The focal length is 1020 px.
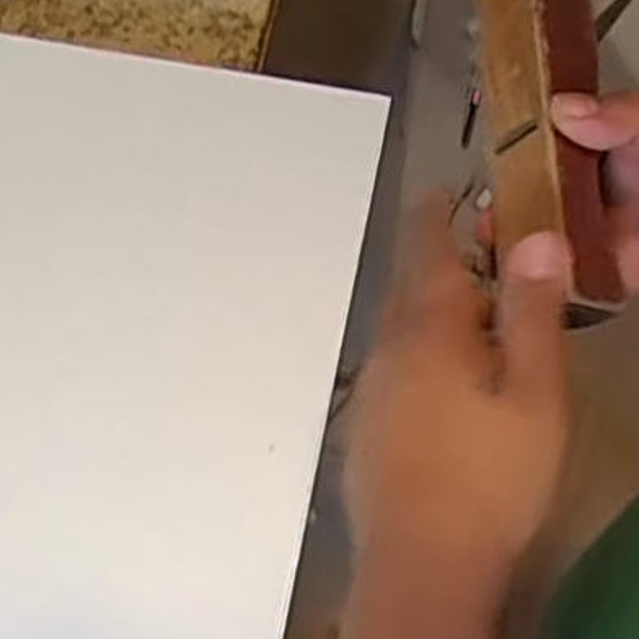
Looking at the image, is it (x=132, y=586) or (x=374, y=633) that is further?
(x=132, y=586)

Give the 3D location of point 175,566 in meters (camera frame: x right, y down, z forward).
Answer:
(-0.076, 0.129, 0.553)

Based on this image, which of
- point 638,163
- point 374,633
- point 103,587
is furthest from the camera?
point 103,587

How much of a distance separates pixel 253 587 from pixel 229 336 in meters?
0.139

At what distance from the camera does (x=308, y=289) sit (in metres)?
0.589

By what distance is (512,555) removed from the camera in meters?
0.345

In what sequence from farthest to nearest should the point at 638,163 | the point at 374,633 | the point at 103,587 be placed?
the point at 103,587, the point at 638,163, the point at 374,633

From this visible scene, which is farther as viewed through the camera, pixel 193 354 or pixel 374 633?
pixel 193 354

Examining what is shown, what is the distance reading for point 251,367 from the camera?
0.593 metres

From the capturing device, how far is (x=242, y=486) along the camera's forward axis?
57.5cm

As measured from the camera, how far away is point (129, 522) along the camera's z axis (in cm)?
56.4

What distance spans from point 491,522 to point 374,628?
51 mm

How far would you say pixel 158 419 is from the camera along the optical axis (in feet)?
1.933

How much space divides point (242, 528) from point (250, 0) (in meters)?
0.334

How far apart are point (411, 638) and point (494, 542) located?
4.1 cm

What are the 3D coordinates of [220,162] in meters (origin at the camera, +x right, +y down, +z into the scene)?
(-0.058, -0.093, 0.592)

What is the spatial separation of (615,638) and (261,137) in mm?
343

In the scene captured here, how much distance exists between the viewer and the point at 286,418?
0.579 metres

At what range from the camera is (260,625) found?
53.6cm

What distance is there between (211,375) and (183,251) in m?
0.074

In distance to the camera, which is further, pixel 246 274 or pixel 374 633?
pixel 246 274

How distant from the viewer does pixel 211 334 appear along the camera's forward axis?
596mm

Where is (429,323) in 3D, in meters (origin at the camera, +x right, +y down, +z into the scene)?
(0.040, 0.001, 0.380)
